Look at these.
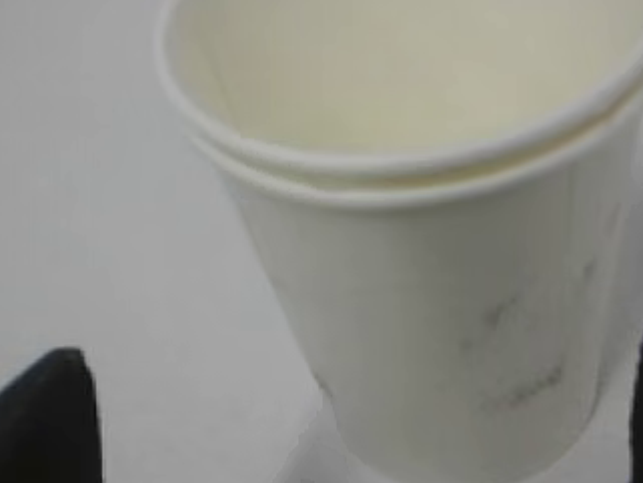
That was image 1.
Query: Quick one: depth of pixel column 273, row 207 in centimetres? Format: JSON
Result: {"estimate_cm": 12.8}
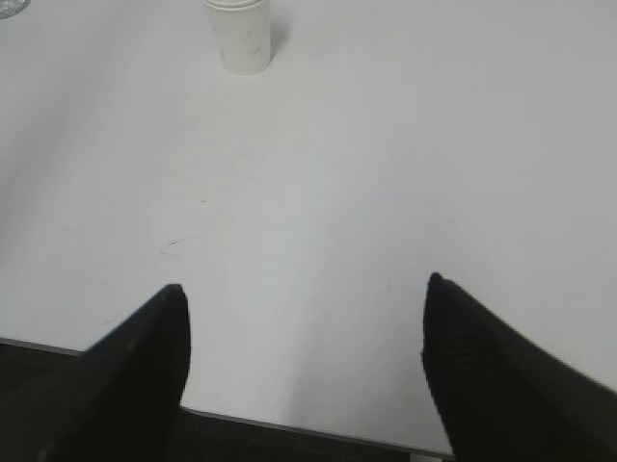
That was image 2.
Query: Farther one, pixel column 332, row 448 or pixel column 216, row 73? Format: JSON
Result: {"estimate": "pixel column 216, row 73"}
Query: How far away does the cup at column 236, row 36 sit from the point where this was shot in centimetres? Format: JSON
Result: {"estimate_cm": 45.7}
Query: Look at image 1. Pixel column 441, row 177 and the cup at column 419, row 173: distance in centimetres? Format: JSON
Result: {"estimate_cm": 0.3}
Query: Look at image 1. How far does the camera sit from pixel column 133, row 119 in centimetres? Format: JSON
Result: {"estimate_cm": 28.1}
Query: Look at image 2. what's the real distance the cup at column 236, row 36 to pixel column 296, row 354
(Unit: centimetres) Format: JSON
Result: {"estimate_cm": 30.3}
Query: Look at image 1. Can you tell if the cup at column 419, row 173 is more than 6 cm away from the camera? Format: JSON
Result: {"estimate": true}
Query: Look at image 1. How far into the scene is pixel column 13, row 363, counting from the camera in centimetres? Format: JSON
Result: {"estimate_cm": 22.2}
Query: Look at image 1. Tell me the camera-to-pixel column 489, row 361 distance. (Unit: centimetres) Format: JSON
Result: {"estimate_cm": 14.7}
